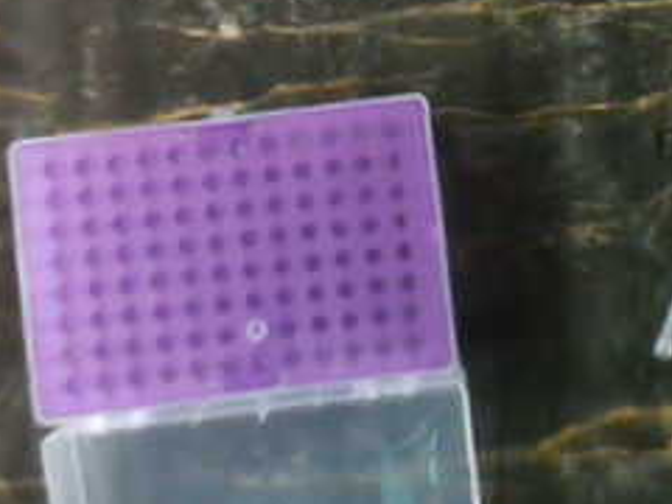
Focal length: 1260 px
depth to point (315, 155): 0.37 metres
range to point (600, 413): 0.41 metres
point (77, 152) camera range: 0.38 metres
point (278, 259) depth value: 0.37 metres
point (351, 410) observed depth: 0.41 metres
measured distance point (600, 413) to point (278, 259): 0.12 metres
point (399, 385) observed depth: 0.37 metres
